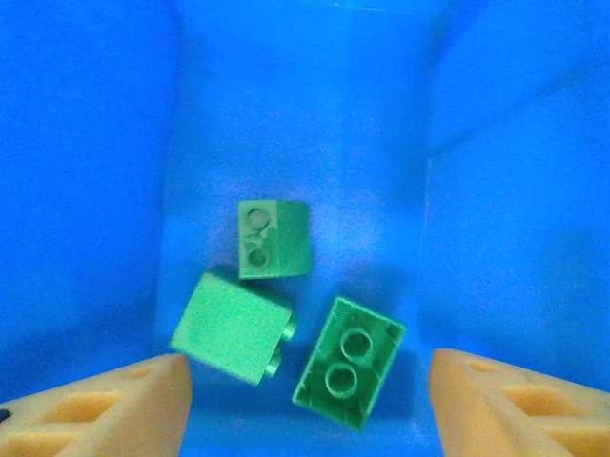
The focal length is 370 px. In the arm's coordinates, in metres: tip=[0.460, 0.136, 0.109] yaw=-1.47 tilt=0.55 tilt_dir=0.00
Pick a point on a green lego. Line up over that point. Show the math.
Green lego: pixel (358, 342)
Where the gripper would land: (300, 329)
Offset right in the image ≈ 0.025 m
Offset up in the image ≈ -0.007 m
Image right, in the arm's axes = (cos(yaw), sin(yaw)) = (cos(-1.47), sin(-1.47)) = (0.101, -0.995)
Image up, in the arm's axes = (-sin(yaw), cos(yaw)) = (0.995, 0.101)
Move = offset right * image right + offset up * image up = 0.025 * (0.101, -0.995) + (-0.007) * (0.995, 0.101) = (-0.004, -0.026) m
New position = tip + move = (0.460, 0.136) + (-0.004, -0.026) = (0.456, 0.110) m
Distance to move = sqrt((-0.004)^2 + (-0.026)^2) = 0.026 m
Lined up to begin with (within 0.02 m)? 0.026 >= 0.02, so no
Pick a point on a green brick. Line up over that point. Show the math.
Green brick: pixel (233, 324)
Where the gripper would land: (300, 329)
Offset right in the image ≈ -0.026 m
Offset up in the image ≈ 0.005 m
Image right, in the arm's axes = (cos(yaw), sin(yaw)) = (cos(-1.47), sin(-1.47)) = (0.101, -0.995)
Image up, in the arm's axes = (-sin(yaw), cos(yaw)) = (0.995, 0.101)
Move = offset right * image right + offset up * image up = -0.026 * (0.101, -0.995) + 0.005 * (0.995, 0.101) = (0.002, 0.026) m
New position = tip + move = (0.460, 0.136) + (0.002, 0.026) = (0.462, 0.162) m
Distance to move = sqrt(0.002^2 + 0.026^2) = 0.026 m
Lined up to begin with (within 0.02 m)? 0.026 >= 0.02, so no
